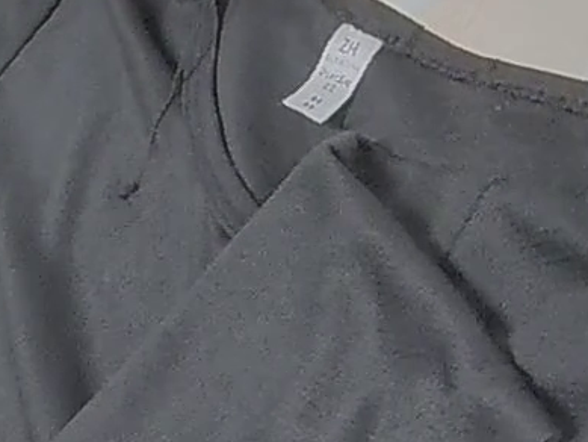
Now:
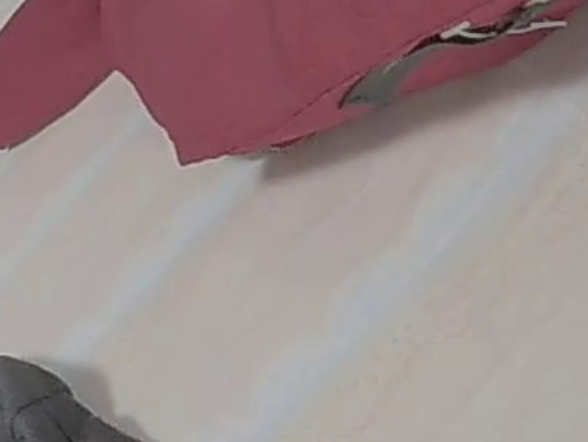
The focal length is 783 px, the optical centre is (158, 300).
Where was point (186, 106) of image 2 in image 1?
out of view
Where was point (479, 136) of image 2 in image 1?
out of view
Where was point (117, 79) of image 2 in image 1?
out of view
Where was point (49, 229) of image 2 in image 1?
out of view
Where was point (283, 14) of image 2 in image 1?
out of view
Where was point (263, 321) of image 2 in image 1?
out of view
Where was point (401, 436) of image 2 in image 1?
out of view
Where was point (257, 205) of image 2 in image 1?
out of view
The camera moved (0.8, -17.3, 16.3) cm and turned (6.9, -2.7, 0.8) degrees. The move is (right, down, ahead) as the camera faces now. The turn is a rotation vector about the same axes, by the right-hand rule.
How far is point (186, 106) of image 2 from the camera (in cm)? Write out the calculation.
In image 1: out of view, so can't triangulate
Estimated depth ~ 20.2 cm
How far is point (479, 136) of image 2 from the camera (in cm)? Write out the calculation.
In image 1: out of view, so can't triangulate
Estimated depth ~ 18.0 cm
